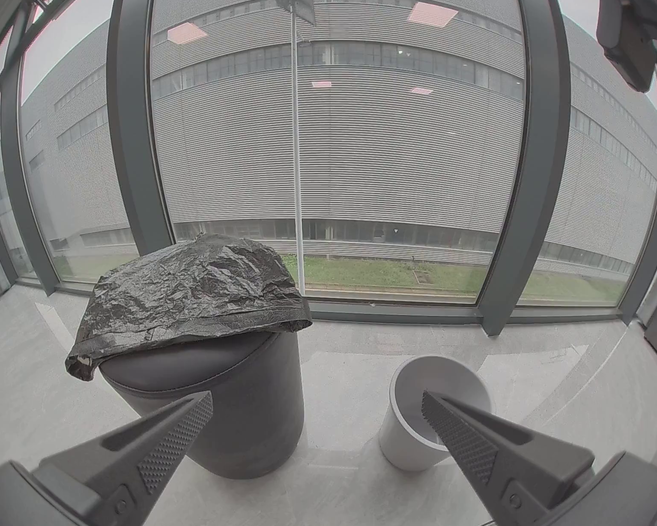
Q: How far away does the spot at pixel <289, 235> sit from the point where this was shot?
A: 83 centimetres
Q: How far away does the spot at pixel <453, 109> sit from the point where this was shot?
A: 61 centimetres
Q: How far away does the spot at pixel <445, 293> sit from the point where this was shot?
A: 92 centimetres
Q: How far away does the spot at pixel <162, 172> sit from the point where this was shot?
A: 72 centimetres
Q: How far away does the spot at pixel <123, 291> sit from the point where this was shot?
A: 24 centimetres
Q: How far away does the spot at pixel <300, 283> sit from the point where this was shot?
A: 93 centimetres
